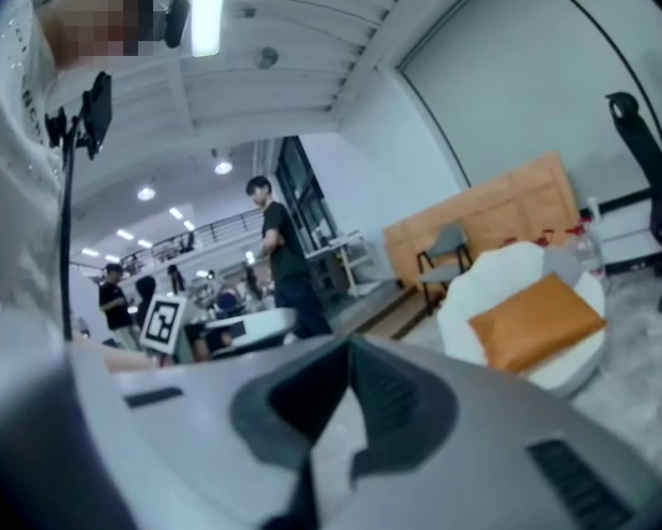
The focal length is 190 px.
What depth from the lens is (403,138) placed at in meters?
1.598

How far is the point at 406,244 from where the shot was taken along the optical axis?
2.111 m

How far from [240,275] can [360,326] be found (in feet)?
17.821

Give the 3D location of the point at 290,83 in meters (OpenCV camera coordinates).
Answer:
(-0.504, -1.996, 1.535)

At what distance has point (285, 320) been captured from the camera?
0.682 feet

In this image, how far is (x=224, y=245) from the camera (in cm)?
615.3

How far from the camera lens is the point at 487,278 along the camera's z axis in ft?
2.870

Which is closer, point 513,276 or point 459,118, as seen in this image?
point 513,276

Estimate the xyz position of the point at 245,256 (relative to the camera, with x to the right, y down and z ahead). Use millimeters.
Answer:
(-3013, -248, 6395)

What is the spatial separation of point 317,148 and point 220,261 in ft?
16.759

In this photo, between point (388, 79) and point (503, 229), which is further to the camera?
point (388, 79)

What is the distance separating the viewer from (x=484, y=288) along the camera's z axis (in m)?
0.879

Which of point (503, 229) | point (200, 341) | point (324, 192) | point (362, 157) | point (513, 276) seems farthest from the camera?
point (324, 192)

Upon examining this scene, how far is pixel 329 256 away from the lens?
2554 millimetres

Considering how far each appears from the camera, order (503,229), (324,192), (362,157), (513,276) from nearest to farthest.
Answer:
(513,276), (503,229), (362,157), (324,192)

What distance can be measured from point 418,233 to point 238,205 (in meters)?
6.448

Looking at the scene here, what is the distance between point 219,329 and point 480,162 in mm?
2031

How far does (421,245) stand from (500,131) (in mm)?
1367

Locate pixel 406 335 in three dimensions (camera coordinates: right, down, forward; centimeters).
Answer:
(67.1, 65.2, 159.1)

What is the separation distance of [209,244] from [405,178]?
21.429ft

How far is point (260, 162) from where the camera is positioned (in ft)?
18.903

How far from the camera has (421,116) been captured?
132.7cm

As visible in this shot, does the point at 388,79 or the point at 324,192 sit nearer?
the point at 388,79
